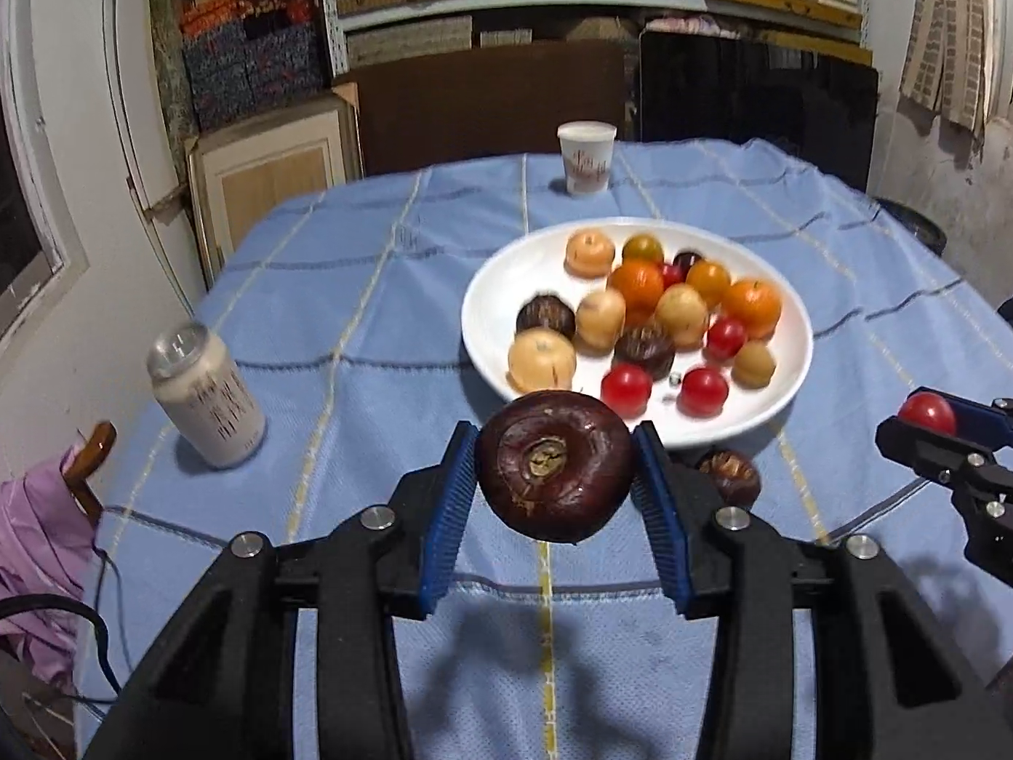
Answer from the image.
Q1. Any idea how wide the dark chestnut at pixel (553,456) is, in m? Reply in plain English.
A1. The span of the dark chestnut at pixel (553,456) from edge to edge is 0.038 m.

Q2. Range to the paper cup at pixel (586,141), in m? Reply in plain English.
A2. The estimated depth of the paper cup at pixel (586,141) from the camera is 0.500 m.

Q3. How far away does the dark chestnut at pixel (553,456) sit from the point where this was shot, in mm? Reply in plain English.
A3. The dark chestnut at pixel (553,456) sits 104 mm from the camera.

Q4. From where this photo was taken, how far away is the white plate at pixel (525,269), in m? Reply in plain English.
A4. In this image, the depth of the white plate at pixel (525,269) is roughly 0.378 m.

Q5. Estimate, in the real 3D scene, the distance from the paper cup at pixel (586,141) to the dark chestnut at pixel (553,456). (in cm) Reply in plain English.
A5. Taking depth into account, the paper cup at pixel (586,141) and the dark chestnut at pixel (553,456) are 46.8 cm apart.

